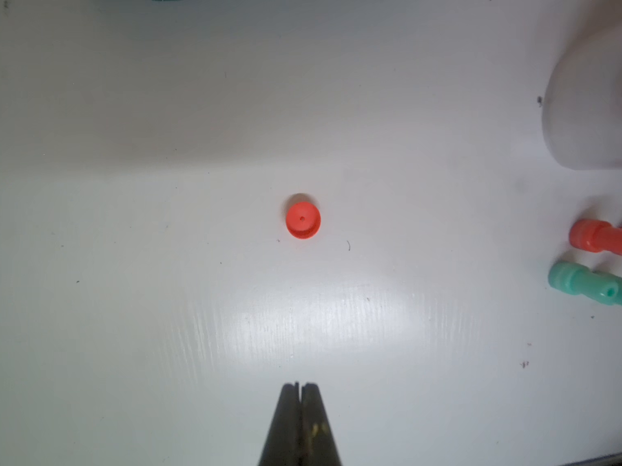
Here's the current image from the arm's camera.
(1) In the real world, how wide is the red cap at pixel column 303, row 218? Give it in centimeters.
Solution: 2.6 centimetres
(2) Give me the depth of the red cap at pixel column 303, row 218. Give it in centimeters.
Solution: 20.7 centimetres
